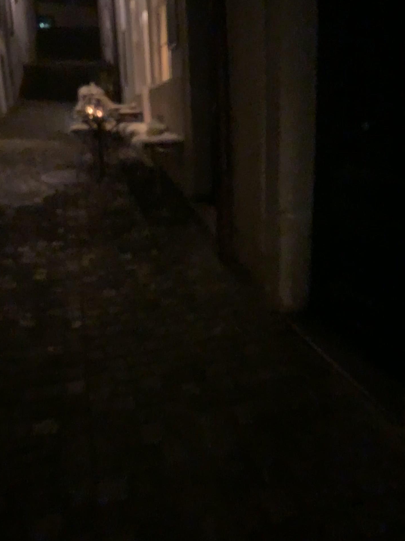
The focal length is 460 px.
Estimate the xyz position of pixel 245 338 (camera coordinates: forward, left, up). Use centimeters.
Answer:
(230, -21, -34)

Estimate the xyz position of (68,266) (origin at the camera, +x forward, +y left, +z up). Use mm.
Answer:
(3145, 923, 31)

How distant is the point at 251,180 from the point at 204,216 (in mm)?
1209

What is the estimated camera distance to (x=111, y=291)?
9.19 feet

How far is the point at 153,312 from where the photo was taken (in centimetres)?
256

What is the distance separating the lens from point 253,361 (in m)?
2.12

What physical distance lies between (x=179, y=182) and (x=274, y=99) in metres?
2.67

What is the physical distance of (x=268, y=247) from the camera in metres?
2.50

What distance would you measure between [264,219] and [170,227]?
4.90ft

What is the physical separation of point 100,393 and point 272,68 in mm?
1701

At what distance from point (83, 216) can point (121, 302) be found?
68.1 inches

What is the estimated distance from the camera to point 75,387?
1.98m

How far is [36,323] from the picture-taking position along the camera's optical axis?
2452 millimetres

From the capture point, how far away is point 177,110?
4603 millimetres

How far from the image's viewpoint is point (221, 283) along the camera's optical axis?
2875mm

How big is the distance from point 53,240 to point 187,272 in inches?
49.9

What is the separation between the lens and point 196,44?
2.94m

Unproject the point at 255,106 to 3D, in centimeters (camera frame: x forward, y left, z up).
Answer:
(257, -30, 93)
